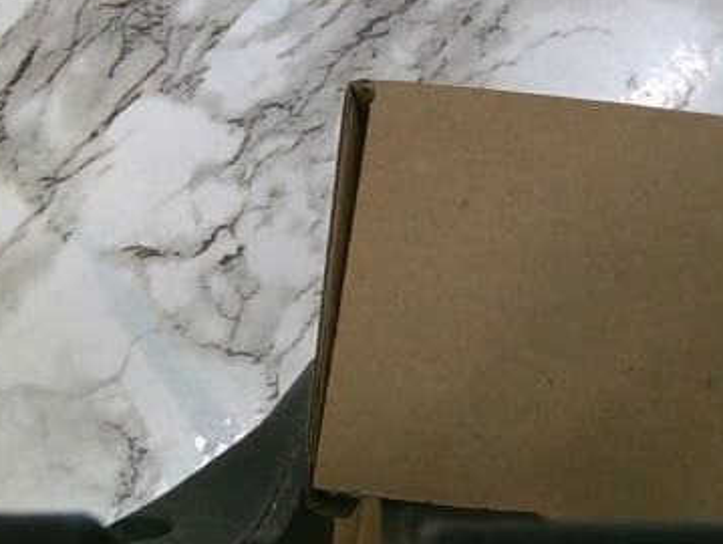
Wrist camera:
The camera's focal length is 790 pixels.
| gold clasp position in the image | Gold clasp not visible |
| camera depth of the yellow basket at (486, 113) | Not in frame |
| paper box position in the image | (671, 315) |
